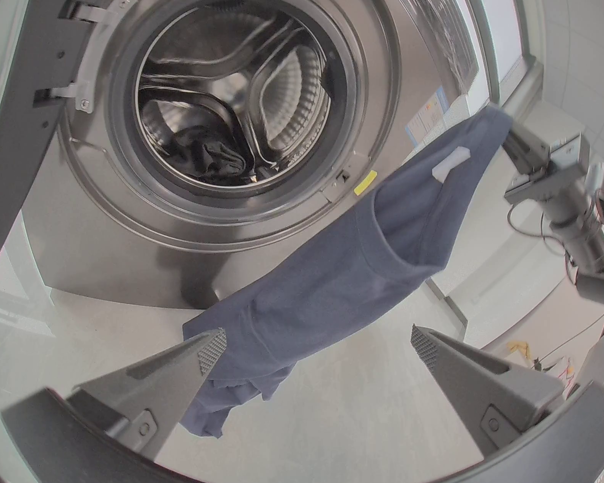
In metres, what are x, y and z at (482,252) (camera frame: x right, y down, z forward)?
(2.031, 0.152, 1.727)

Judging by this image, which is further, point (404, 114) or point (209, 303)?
point (209, 303)

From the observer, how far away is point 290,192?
0.319 meters

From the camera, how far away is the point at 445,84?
0.230 metres

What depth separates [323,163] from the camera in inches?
11.75

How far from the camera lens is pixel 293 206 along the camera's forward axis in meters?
0.341

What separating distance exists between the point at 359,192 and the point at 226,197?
0.803 ft

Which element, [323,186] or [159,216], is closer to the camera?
[159,216]

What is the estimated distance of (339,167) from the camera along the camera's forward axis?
313mm

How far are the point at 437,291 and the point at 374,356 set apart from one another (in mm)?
1835

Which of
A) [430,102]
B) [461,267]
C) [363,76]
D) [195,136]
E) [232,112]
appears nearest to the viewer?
[363,76]

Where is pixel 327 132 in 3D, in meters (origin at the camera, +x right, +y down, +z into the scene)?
(0.040, -0.176, 0.291)

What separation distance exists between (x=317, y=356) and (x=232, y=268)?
0.417 metres

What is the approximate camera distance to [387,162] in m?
0.333

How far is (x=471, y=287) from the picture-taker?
1853 mm

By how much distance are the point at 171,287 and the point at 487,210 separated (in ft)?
9.142

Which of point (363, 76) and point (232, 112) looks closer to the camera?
point (363, 76)

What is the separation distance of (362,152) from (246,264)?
1.006ft

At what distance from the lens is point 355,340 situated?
0.742 metres

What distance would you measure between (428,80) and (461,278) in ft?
7.961

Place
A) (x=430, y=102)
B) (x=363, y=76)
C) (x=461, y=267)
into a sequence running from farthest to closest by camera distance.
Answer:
(x=461, y=267)
(x=430, y=102)
(x=363, y=76)

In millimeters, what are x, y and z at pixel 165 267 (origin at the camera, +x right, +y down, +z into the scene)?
(-252, 50, 325)

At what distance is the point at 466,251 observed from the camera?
6.116 ft
